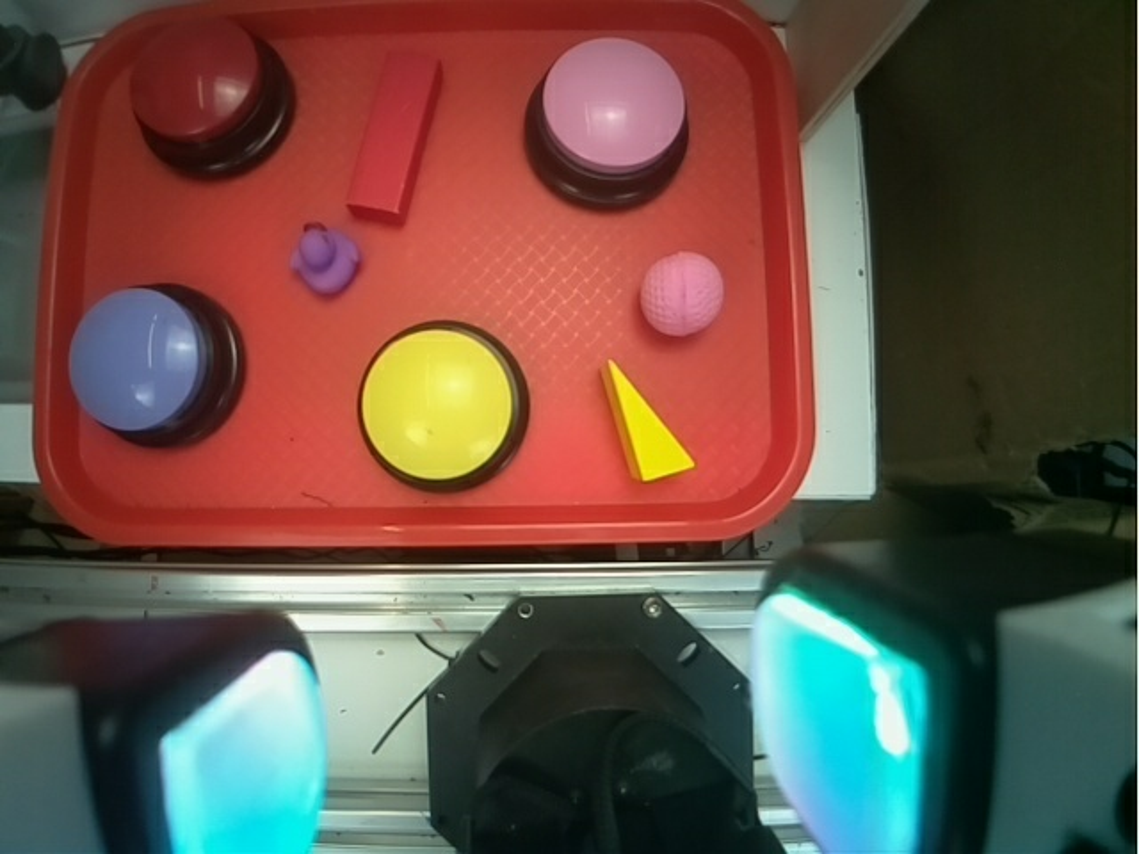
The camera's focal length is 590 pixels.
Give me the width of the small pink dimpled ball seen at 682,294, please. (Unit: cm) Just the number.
4.0
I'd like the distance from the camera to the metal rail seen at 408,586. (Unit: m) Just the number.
0.301
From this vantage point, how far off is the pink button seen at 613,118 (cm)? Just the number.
27.9
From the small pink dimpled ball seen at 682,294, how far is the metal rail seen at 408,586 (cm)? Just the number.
19.9
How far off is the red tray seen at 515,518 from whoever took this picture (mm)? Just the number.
299
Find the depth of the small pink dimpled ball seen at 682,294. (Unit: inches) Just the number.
10.9
